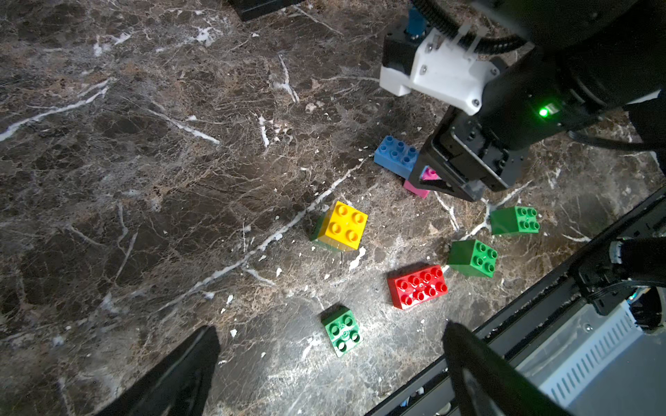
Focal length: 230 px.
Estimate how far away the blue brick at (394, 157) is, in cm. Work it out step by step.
Real span ≈ 3.5 cm
Opposite edges: (389, 169), (402, 142)
Apparent span = √((402 - 389)² + (169 - 142)²) = 30 px
Depth = focal length · real span / apparent span = 230 · 3.5 / 30 = 26.8 cm
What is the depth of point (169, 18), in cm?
29.6
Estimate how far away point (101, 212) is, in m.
0.232
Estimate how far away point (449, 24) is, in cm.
16.2
